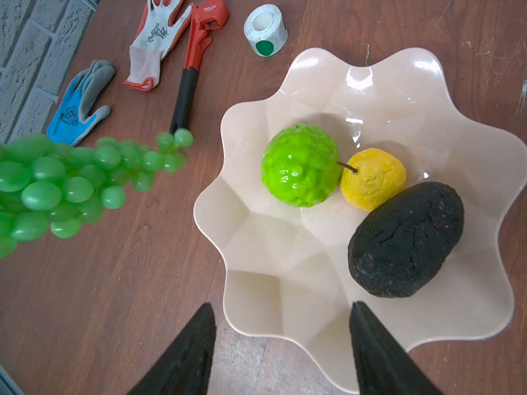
<question>Suppose the white glove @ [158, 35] and the dark avocado trade spots. Would the white glove then be the one farther right in the image?</question>
<answer>yes</answer>
<question>From the camera's view, a person staring at the yellow lemon hears 'look at the white tape roll'. Which way do they turn, left or right?</question>
<answer>left</answer>
<question>Shove the dark avocado away from the white glove: does it go right or left in this picture?</question>
<answer>right</answer>
<question>Quick one: tapping the white tape roll to move it nearer the yellow lemon. right or left side, as seen in the image?</question>
<answer>left</answer>
